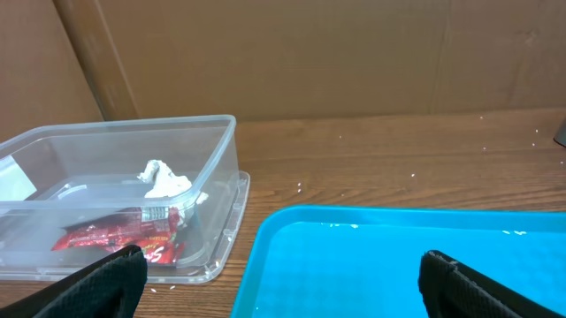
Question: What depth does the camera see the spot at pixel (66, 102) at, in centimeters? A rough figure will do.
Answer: Its depth is about 60 centimeters.

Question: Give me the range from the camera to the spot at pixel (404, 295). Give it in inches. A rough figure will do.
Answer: Approximately 10 inches.

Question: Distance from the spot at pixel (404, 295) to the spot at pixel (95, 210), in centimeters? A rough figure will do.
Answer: approx 29 centimeters

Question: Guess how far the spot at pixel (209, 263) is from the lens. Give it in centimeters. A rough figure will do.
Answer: Maybe 30 centimeters.

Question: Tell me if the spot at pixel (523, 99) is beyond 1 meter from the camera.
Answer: no

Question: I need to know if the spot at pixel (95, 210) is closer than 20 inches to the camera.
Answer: yes

